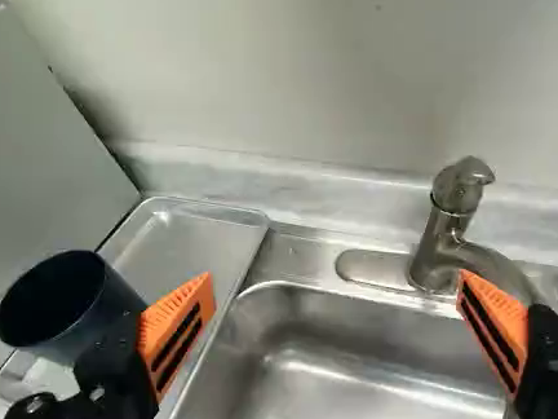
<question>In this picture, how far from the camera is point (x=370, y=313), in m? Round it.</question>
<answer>0.43 metres</answer>
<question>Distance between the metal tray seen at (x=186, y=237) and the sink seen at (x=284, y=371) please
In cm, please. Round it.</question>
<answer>29 centimetres</answer>
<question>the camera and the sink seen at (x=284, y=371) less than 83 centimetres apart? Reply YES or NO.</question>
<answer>YES</answer>
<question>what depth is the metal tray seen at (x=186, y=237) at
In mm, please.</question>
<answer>541 millimetres</answer>
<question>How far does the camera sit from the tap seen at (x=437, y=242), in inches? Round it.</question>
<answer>12 inches</answer>
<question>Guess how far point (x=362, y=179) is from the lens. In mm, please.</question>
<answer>431 millimetres</answer>
